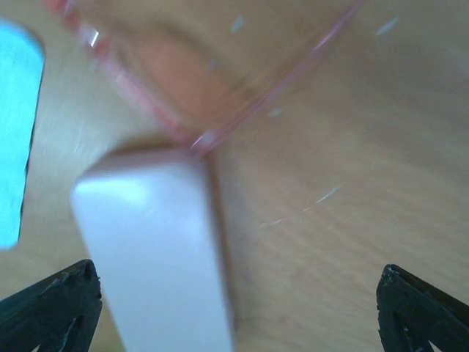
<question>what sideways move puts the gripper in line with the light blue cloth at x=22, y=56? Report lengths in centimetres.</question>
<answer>11.0 cm to the left</answer>
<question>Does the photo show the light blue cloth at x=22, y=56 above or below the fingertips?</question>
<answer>above</answer>
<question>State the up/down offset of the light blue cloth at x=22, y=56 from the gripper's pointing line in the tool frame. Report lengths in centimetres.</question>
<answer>5.9 cm up</answer>
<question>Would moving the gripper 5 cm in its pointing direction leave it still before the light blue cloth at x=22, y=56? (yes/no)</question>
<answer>yes</answer>
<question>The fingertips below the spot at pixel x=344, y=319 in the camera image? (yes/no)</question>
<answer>no</answer>
